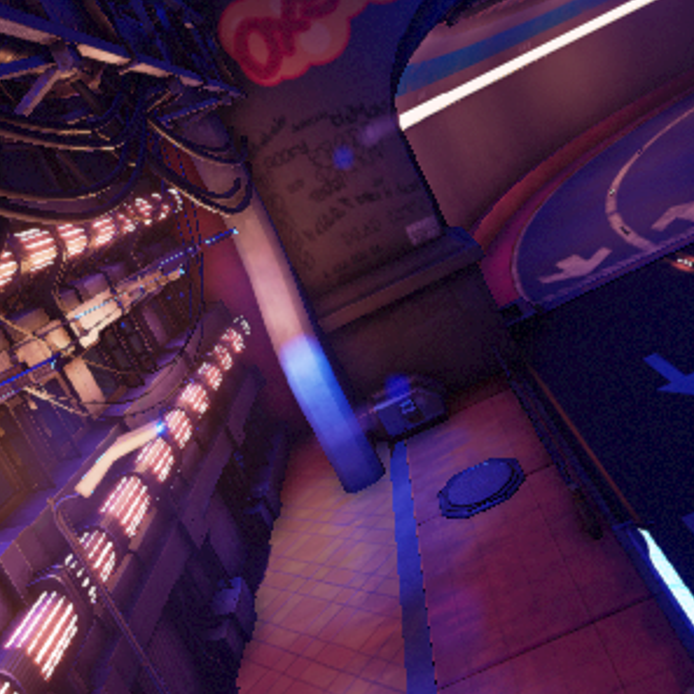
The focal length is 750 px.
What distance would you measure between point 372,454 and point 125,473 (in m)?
7.94

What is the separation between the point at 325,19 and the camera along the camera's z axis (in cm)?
2054

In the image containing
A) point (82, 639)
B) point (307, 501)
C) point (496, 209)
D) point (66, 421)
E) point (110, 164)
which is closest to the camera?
point (82, 639)

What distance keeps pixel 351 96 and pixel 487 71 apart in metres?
29.3

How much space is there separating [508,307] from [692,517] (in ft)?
49.0

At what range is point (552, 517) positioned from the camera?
1503 cm

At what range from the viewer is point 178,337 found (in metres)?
21.4

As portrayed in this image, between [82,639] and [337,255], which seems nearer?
[82,639]

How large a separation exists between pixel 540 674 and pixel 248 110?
1627cm

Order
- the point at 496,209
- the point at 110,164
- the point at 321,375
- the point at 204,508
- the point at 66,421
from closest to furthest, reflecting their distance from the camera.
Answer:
the point at 66,421 < the point at 204,508 < the point at 321,375 < the point at 110,164 < the point at 496,209

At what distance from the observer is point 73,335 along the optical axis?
14617 millimetres

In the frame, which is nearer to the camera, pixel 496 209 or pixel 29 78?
pixel 29 78

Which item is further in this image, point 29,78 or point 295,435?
point 295,435

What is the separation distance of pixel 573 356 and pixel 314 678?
1193 cm

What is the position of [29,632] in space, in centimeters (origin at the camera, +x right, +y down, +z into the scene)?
(-387, 340, 976)

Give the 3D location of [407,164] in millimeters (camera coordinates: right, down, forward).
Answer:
(1826, -5510, 21672)

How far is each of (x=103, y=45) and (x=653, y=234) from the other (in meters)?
24.3

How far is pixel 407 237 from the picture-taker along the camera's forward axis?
22282 millimetres

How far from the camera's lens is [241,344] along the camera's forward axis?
23.6 meters

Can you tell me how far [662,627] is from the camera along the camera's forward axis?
1133 centimetres

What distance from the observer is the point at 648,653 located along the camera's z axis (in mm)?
11059

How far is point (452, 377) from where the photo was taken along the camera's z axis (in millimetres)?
23044

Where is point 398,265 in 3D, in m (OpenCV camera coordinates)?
(1.58, -2.58, 22.36)
